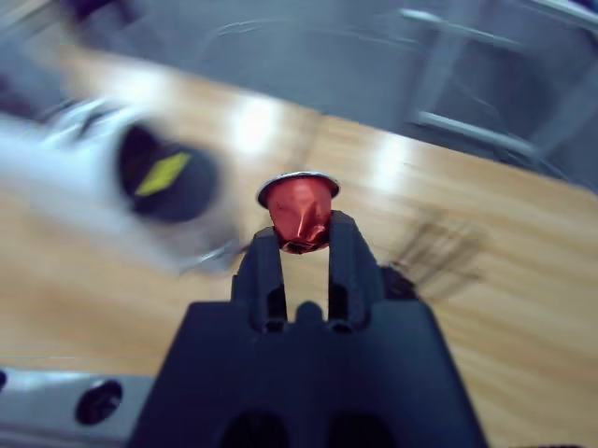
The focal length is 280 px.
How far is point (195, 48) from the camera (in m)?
1.888
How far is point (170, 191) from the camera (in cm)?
25.9
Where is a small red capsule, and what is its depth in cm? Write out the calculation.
Pixel: (299, 210)
Edges: (289, 174), (323, 246)
Span in the image = √((323 - 289)² + (246 - 174)²) = 80 px
Real span ≈ 3.3 cm
Distance from the camera = focal length · real span / span in the image = 280 · 3.3 / 80 = 11.6 cm
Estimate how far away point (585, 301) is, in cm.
43.0
